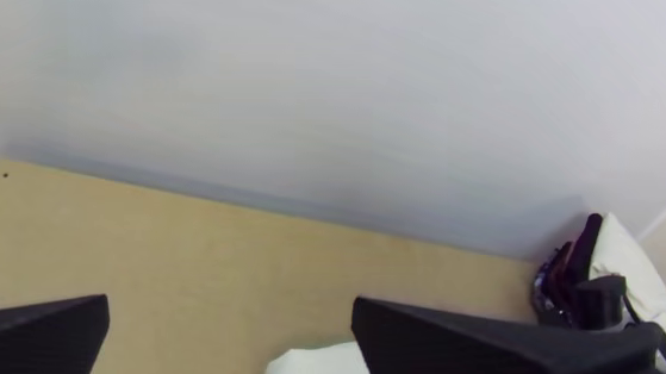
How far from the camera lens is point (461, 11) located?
420mm

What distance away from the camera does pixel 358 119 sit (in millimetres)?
528

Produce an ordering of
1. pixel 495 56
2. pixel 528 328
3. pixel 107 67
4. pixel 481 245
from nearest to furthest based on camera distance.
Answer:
1. pixel 528 328
2. pixel 107 67
3. pixel 495 56
4. pixel 481 245

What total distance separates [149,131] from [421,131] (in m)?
0.36

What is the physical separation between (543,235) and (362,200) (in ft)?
1.53

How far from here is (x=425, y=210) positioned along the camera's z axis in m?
0.69

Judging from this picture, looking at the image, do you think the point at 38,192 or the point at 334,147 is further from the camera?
the point at 334,147

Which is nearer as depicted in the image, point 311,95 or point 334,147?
point 311,95

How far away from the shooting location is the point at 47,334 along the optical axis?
0.198 feet

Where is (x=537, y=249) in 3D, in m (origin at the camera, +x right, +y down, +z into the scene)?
(0.487, 0.135, 0.869)

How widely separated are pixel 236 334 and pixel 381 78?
343mm

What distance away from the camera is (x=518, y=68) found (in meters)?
0.49

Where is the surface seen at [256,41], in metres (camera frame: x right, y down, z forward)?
(-0.077, -0.158, 0.420)

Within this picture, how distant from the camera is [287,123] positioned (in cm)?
51.8

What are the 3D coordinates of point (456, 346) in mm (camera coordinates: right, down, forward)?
(24, 28, 69)

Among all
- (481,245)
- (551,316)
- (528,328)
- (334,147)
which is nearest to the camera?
(528,328)

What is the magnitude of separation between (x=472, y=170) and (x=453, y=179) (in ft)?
0.11

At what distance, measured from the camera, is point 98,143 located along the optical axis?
49.1 cm

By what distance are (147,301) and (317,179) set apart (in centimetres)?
30.1

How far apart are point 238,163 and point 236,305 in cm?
20.2

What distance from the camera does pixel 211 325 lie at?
1.390 ft

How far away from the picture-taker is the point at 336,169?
23.40 inches

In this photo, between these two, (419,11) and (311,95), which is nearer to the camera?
(419,11)
